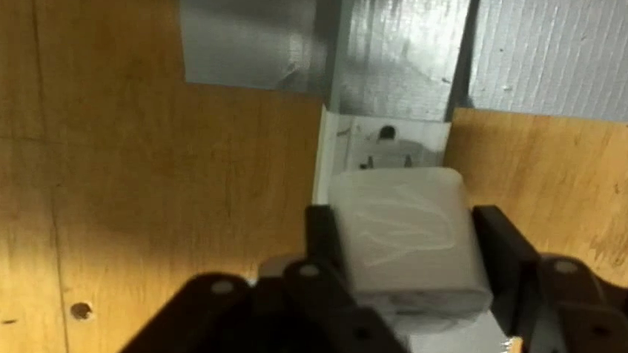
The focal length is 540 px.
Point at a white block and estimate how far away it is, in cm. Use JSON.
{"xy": [405, 227], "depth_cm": 15.7}
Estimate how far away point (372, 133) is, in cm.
18.7
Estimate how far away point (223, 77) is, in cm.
20.4
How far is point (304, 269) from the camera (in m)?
0.121
